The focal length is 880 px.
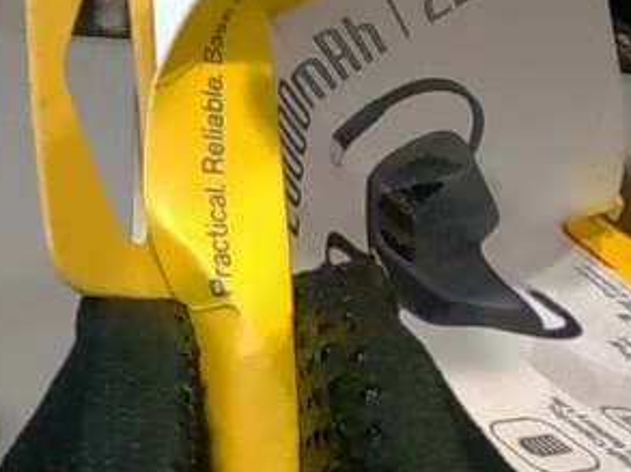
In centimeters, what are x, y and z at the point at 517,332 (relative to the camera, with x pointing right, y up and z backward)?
(3.7, -1.8, -17.0)

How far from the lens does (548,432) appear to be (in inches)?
5.60

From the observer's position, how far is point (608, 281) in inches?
7.58

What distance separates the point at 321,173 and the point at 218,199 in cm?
4.8

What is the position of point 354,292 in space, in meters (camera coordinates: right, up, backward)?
(0.004, -0.006, -0.089)

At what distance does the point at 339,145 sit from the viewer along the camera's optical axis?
5.59 inches

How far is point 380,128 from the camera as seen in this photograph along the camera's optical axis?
147mm

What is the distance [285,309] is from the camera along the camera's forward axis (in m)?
0.09

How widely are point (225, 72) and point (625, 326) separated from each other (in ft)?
0.36

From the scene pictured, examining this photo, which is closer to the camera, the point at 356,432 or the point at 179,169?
the point at 356,432

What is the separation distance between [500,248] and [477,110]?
0.03m

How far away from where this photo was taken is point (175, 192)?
0.09m

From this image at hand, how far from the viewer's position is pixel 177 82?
101mm

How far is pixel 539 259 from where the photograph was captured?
0.622 ft

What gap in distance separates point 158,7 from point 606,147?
0.11m

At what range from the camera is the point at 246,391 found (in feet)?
0.28

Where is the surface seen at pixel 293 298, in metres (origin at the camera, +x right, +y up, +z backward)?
(-0.002, -0.006, -0.092)

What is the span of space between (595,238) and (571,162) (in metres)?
0.03

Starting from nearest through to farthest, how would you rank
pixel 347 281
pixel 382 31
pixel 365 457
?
pixel 365 457 < pixel 347 281 < pixel 382 31

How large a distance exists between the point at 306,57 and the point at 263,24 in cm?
2.2

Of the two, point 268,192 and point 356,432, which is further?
point 268,192

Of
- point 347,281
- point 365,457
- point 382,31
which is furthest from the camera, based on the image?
point 382,31
